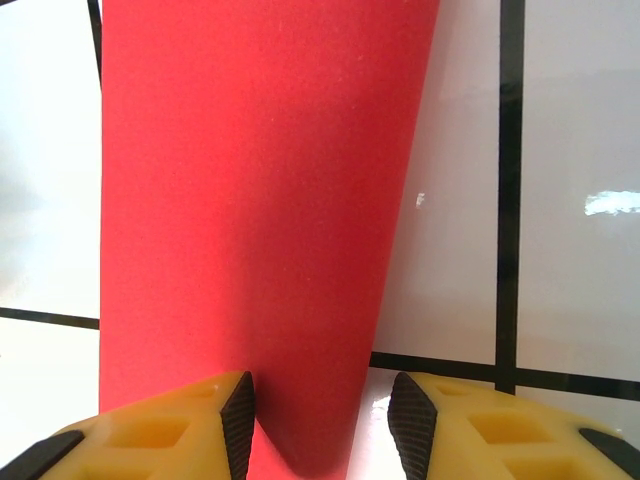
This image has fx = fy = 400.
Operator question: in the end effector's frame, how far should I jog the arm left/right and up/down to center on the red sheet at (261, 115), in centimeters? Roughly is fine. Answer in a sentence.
To line the gripper up with the red sheet at (261, 115) in its own frame, it should move 1 centimeter to the left and 6 centimeters up.
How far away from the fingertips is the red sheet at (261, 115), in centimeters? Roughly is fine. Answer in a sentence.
Measured from the fingertips, the red sheet at (261, 115) is 6 centimeters away.
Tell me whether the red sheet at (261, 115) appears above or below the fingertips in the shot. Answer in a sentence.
In the shot, the red sheet at (261, 115) is above the fingertips.
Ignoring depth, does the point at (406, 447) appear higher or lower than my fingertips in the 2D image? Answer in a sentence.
The point at (406, 447) is lower in the 2D image.
